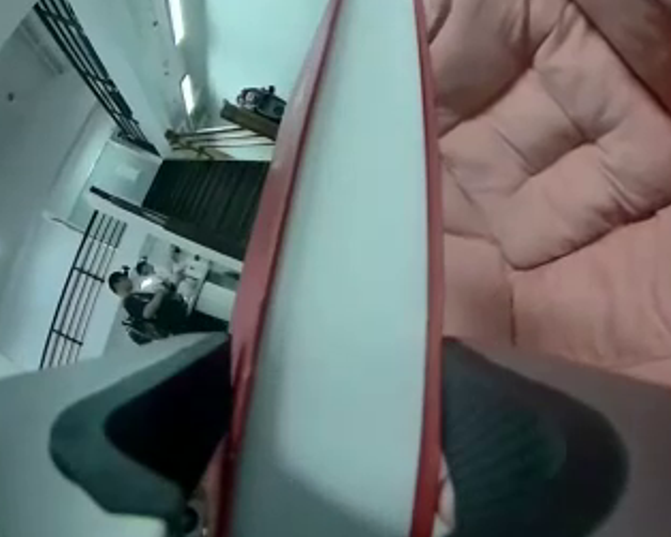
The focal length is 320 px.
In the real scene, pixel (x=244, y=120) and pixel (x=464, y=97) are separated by 10 ft, point to point.
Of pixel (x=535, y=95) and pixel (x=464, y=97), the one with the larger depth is pixel (x=464, y=97).
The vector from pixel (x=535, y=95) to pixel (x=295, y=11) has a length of 11 ft.
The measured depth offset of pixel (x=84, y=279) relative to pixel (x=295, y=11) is 9 ft.
